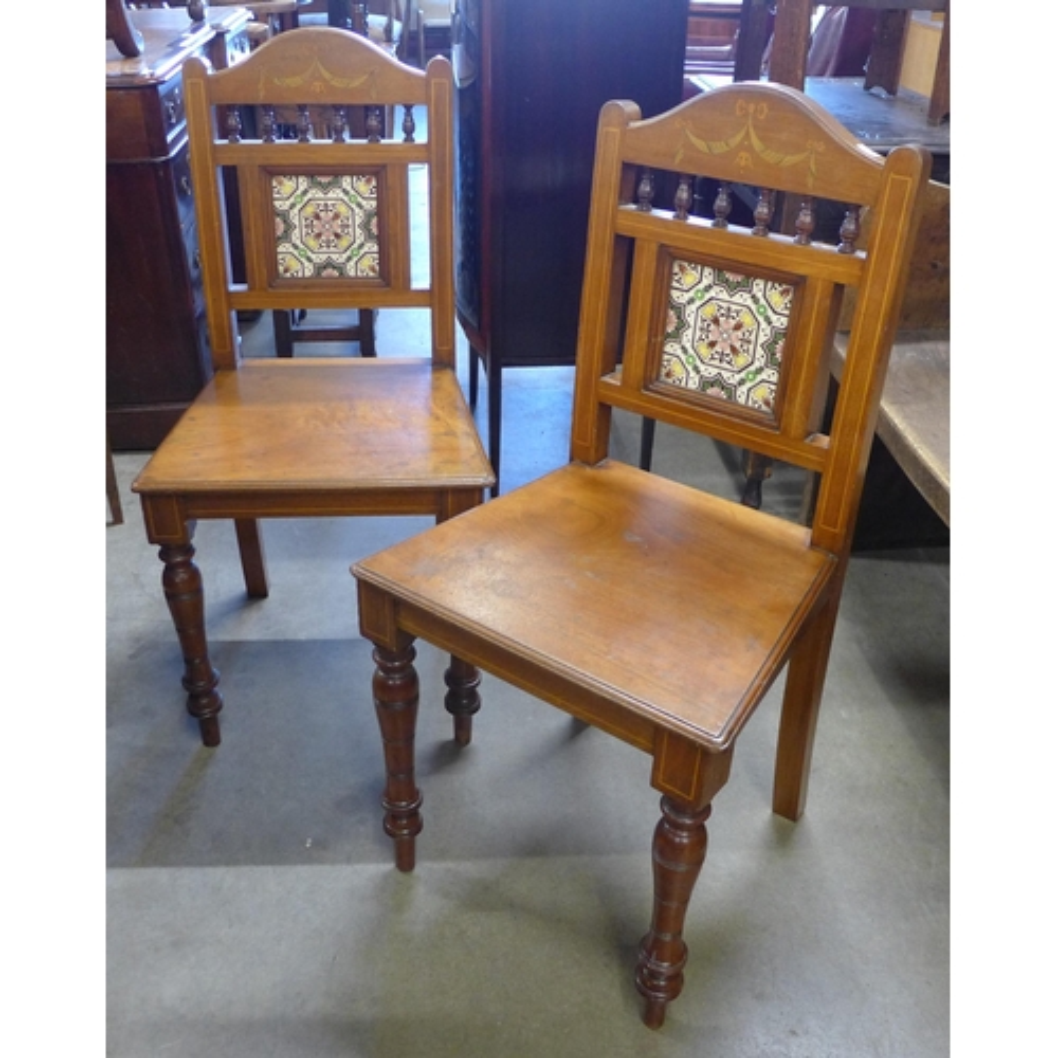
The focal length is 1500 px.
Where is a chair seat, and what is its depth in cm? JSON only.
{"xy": [616, 597], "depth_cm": 164.3}
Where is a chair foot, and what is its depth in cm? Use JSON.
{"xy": [398, 748], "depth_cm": 177.1}
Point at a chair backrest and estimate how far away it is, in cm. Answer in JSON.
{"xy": [745, 282], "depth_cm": 170.9}
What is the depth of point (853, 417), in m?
1.65
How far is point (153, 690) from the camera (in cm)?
215.8
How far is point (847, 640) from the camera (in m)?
2.31
